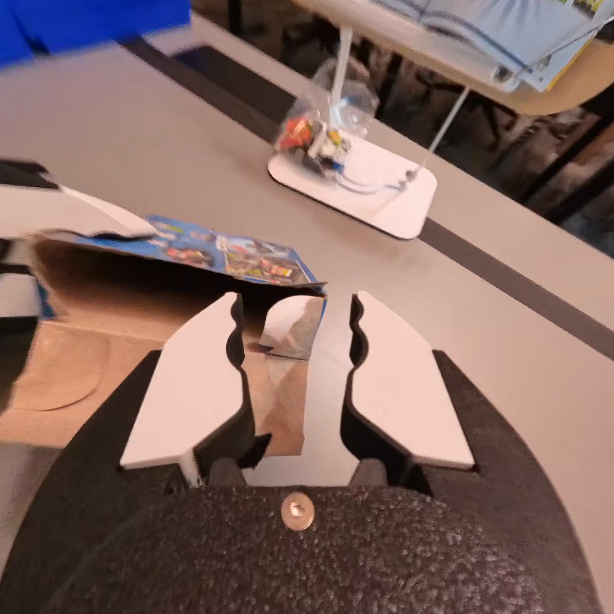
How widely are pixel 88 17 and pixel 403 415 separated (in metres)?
0.689

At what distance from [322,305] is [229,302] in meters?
0.063

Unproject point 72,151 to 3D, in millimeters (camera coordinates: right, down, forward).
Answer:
(-292, -192, 345)

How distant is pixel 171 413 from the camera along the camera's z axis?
0.069 meters

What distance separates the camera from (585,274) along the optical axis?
1.357ft

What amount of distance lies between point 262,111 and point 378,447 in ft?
1.743

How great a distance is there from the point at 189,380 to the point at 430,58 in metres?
0.350

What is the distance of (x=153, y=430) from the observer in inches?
2.56

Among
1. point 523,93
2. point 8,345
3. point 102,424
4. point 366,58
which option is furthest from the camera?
point 366,58

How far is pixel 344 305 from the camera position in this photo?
314 millimetres

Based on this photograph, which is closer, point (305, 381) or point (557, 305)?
point (305, 381)

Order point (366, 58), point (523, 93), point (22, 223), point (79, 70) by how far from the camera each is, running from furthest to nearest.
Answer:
point (366, 58) → point (79, 70) → point (523, 93) → point (22, 223)

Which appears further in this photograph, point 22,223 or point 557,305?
point 557,305

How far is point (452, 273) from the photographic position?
1.203ft

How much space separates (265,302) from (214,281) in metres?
0.039

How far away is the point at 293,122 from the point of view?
395mm

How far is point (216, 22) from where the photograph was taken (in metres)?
2.126

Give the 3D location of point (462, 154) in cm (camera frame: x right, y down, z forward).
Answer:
(98.0, -95.8, 184.6)

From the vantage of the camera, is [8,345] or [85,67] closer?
[8,345]

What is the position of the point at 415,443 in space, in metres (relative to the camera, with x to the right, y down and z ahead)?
(0.025, 0.031, 0.065)

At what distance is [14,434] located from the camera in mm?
118

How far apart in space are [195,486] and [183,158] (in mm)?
417

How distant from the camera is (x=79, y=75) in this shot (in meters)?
0.418
